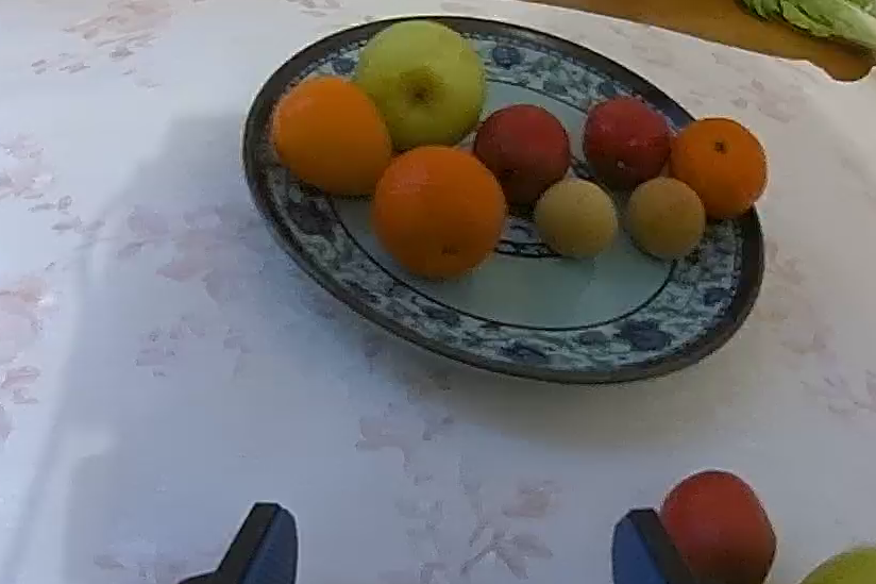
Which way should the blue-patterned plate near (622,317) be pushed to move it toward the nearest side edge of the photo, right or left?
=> Right.
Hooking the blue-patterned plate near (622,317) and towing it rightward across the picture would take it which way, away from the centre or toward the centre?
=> Away from the centre.
